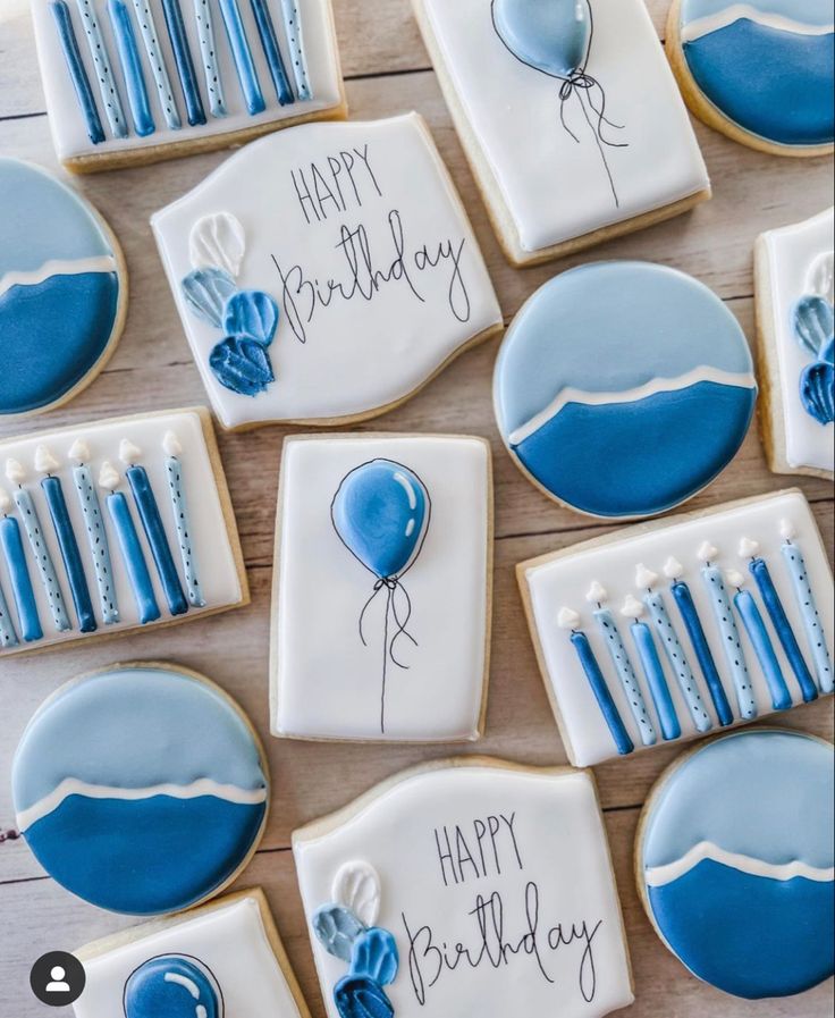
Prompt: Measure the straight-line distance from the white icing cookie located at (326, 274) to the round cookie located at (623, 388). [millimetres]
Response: ~88 millimeters.

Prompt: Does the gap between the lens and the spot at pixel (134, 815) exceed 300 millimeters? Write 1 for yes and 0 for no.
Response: 1

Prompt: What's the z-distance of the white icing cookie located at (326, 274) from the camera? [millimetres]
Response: ~392 millimeters.

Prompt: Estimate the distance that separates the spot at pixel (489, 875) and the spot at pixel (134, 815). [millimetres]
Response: ~99 millimeters.

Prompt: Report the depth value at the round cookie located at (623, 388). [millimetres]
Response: ~396 millimeters.

